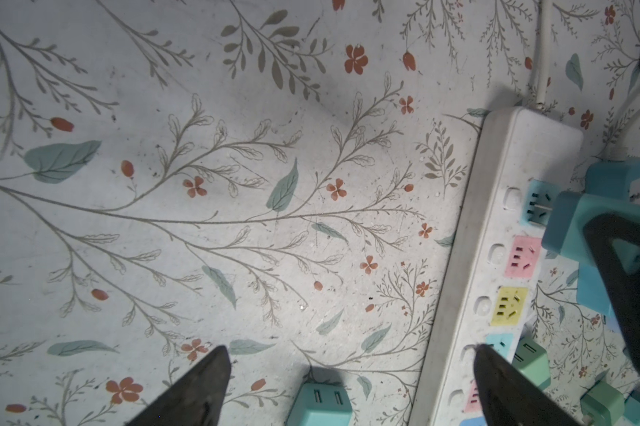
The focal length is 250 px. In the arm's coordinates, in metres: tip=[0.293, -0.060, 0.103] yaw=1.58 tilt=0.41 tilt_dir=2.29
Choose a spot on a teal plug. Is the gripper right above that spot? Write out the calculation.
Teal plug: at (320, 414)
Going straight down, the gripper lands at: (309, 267)
Error right in the picture ≈ 0.001 m
Error up in the picture ≈ -0.100 m
Picture right, in the arm's axes = (cos(yaw), sin(yaw)) = (cos(1.58), sin(1.58)) = (-0.009, 1.000)
Picture up, in the arm's axes = (-sin(yaw), cos(yaw)) = (-1.000, -0.009)
Move = error right * picture right + error up * picture up = 0.001 * (-0.009, 1.000) + (-0.100) * (-1.000, -0.009) = (0.100, 0.002) m
Target = tip + move = (0.293, -0.060) + (0.100, 0.002) = (0.393, -0.058) m
Distance to move = sqrt(0.100^2 + 0.002^2) = 0.100 m
Lined up (within 0.02 m)? 0.100 >= 0.02, so no
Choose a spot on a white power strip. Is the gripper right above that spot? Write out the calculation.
White power strip: at (527, 146)
Going straight down, the gripper lands at: (309, 267)
Error right in the picture ≈ 0.157 m
Error up in the picture ≈ 0.082 m
Picture right, in the arm's axes = (cos(yaw), sin(yaw)) = (cos(1.58), sin(1.58)) = (-0.009, 1.000)
Picture up, in the arm's axes = (-sin(yaw), cos(yaw)) = (-1.000, -0.009)
Move = error right * picture right + error up * picture up = 0.157 * (-0.009, 1.000) + 0.082 * (-1.000, -0.009) = (-0.083, 0.156) m
Target = tip + move = (0.293, -0.060) + (-0.083, 0.156) = (0.210, 0.096) m
Distance to move = sqrt((-0.083)^2 + 0.156^2) = 0.177 m
Lined up (within 0.02 m)? 0.177 >= 0.02, so no
